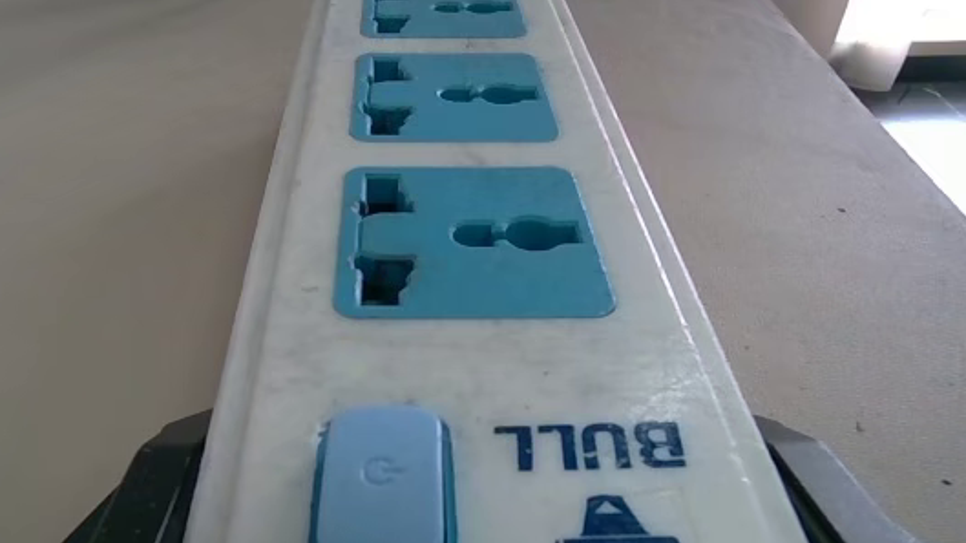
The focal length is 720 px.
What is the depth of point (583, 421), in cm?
7.1
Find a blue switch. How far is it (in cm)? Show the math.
Position in the image: (382, 507)
Opposite edges: (315, 503), (451, 503)
Size in the image = 451 − 315 = 136 px
Physical size ≈ 1.2 cm
Depth = focal length × physical size / size in the image = 720 × 1.2 / 136 = 6.4 cm
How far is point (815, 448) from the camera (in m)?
0.077
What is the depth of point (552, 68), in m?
0.129
